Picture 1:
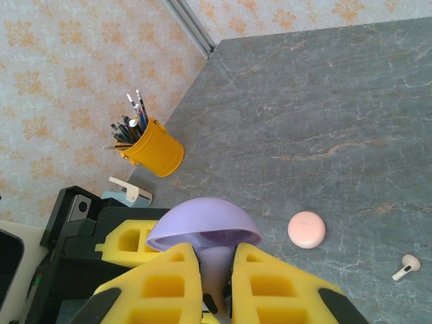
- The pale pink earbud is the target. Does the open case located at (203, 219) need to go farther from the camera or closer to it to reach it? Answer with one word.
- farther
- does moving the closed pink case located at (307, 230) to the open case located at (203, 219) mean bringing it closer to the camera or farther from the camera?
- closer
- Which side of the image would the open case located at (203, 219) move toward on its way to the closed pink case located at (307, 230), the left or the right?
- right
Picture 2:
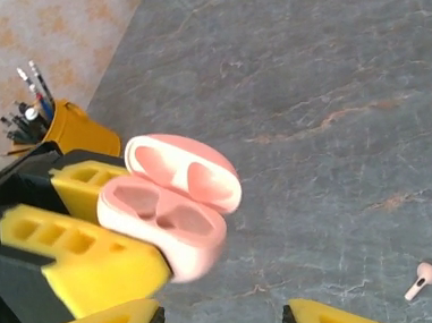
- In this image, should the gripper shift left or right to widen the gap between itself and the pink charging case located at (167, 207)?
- right
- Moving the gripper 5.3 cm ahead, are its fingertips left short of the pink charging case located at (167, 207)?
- yep
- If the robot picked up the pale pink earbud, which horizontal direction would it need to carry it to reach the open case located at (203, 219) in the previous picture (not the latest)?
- left
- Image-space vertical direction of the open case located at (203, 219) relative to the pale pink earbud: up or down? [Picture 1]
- up
